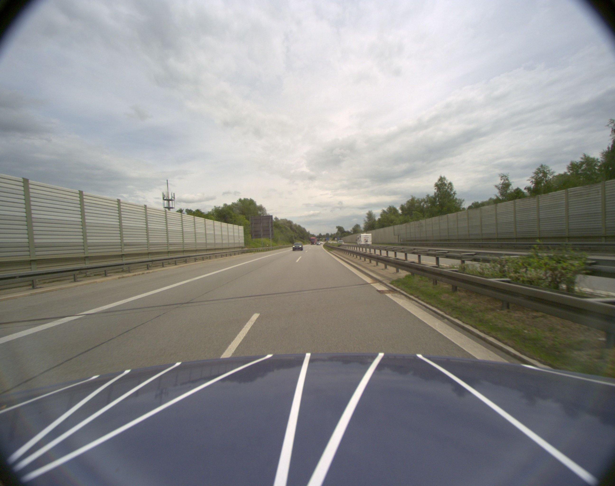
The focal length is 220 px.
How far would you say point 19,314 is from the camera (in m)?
5.54

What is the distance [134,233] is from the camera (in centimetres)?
1351

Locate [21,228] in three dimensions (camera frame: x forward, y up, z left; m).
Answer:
(8.25, 0.66, 10.98)

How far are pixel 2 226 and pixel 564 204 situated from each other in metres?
31.0

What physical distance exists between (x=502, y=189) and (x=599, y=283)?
57.4 meters

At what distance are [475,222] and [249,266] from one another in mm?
25590

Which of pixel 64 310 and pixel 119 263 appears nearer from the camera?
pixel 64 310

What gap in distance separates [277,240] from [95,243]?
65.4 m

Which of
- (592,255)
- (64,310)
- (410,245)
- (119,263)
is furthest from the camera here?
(410,245)

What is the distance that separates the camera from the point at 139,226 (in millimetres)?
13875

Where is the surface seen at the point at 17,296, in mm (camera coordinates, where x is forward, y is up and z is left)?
(7255, -1703, 9796)

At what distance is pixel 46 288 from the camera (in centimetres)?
844

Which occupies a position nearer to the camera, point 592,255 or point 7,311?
point 7,311

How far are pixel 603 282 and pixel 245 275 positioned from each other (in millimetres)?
10981

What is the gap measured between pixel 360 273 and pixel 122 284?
1078 centimetres

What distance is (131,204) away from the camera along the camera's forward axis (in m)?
13.3

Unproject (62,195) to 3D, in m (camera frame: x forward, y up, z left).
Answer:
(9.70, 2.25, 11.05)

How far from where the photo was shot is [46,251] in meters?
8.98

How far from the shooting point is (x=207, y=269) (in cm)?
1400

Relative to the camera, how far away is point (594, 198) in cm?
1419

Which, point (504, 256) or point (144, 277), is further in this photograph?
point (504, 256)

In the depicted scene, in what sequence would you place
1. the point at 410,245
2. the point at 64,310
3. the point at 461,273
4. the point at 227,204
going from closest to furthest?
the point at 64,310
the point at 461,273
the point at 410,245
the point at 227,204

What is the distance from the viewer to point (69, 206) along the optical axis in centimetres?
997
